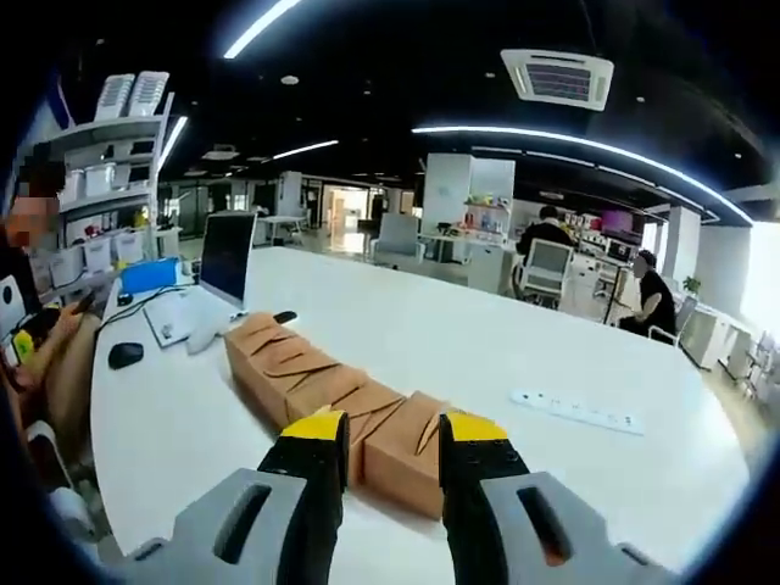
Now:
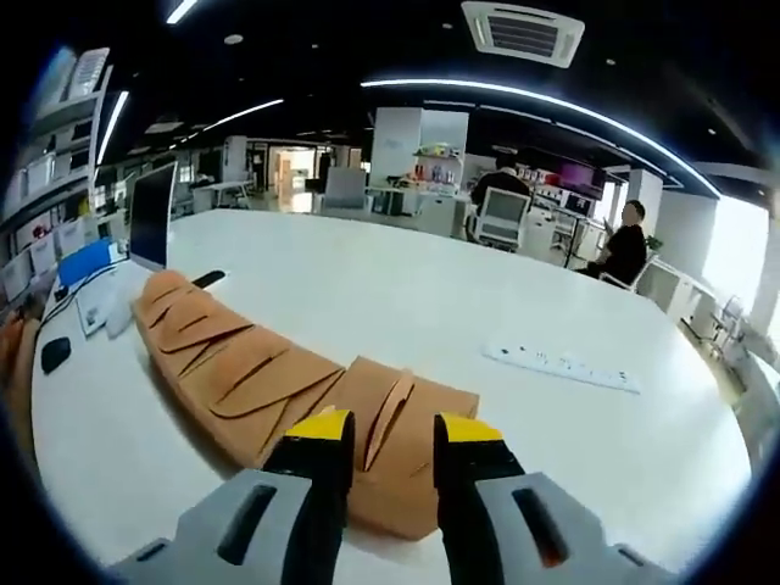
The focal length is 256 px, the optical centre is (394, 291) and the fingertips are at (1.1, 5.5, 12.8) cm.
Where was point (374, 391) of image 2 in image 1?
[424, 414]
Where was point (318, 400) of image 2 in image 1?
[385, 419]
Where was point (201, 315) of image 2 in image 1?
[298, 352]
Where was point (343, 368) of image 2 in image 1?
[404, 397]
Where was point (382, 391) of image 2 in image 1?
[428, 415]
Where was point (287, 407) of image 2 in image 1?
[366, 423]
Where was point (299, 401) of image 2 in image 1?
[375, 416]
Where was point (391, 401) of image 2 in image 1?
[434, 421]
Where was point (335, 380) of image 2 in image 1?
[398, 406]
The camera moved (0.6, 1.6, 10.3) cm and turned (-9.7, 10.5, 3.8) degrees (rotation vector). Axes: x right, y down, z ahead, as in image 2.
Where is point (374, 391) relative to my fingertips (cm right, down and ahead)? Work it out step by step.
Same point in image 1: (424, 414)
Lens distortion: too large to triangulate
Depth by eye ≈ 15.7 cm
Right of the camera ≈ -1.3 cm
Down from the camera ≈ 6.5 cm
From the fingertips = (right, down, depth) − fingertips = (-1.3, 6.5, 15.7) − (1.1, 5.5, 12.8) = (-2.4, 1.0, 2.9) cm
Between the fingers? no
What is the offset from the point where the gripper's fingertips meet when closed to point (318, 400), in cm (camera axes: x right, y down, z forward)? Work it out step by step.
Same point in image 1: (385, 419)
Lens distortion: too large to triangulate
Depth by eye ≈ 14.8 cm
Right of the camera ≈ -4.9 cm
Down from the camera ≈ 7.0 cm
From the fingertips = (right, down, depth) − fingertips = (-4.9, 7.0, 14.8) − (1.1, 5.5, 12.8) = (-6.0, 1.5, 2.0) cm
Between the fingers? no
